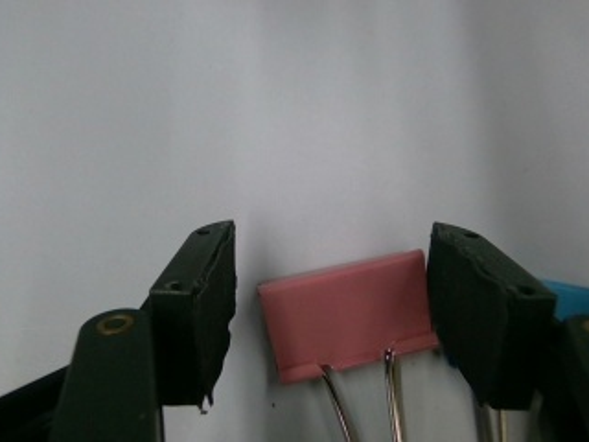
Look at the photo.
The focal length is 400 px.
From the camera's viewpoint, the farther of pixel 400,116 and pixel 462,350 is pixel 400,116.
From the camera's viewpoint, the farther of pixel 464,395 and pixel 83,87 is pixel 83,87.
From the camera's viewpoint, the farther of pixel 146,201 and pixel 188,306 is pixel 146,201.
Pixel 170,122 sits 13 cm from the camera.
